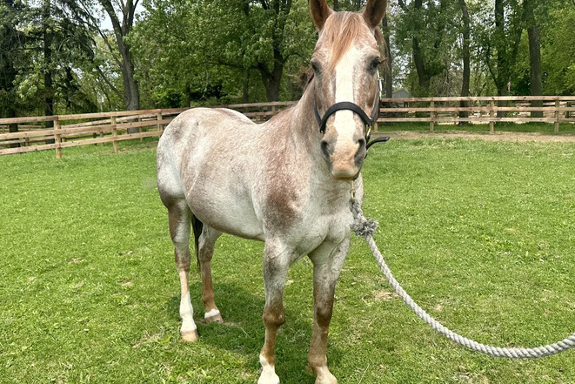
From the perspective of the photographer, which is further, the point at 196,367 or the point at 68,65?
the point at 68,65

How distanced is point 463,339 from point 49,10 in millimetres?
24601

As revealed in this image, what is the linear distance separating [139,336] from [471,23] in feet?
73.4

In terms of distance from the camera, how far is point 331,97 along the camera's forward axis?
199 cm

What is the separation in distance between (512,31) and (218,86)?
1739 centimetres

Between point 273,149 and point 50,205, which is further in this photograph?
point 50,205

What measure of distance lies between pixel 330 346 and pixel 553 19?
2566 centimetres

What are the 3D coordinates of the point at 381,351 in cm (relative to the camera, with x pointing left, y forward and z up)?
(-75, 332, -127)

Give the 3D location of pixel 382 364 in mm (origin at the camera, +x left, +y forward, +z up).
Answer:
(-725, 3173, -1315)

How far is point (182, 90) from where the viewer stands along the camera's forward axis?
83.2 feet

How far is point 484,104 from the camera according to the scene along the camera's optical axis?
37.1 meters

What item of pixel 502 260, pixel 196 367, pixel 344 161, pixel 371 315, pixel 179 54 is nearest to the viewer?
pixel 344 161

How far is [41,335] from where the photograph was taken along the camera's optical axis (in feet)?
12.0

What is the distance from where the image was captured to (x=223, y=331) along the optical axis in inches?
147

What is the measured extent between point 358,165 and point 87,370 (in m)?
2.69

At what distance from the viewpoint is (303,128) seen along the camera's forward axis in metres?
2.49

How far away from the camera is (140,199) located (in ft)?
27.5

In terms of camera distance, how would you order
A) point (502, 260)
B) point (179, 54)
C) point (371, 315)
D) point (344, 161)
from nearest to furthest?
point (344, 161) → point (371, 315) → point (502, 260) → point (179, 54)

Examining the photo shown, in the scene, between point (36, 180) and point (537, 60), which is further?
point (537, 60)

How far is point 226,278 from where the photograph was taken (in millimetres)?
4849

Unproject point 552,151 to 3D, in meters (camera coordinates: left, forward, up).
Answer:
(-7.44, 11.62, 1.15)

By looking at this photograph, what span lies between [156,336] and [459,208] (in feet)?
17.2

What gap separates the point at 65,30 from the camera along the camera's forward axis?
21964mm
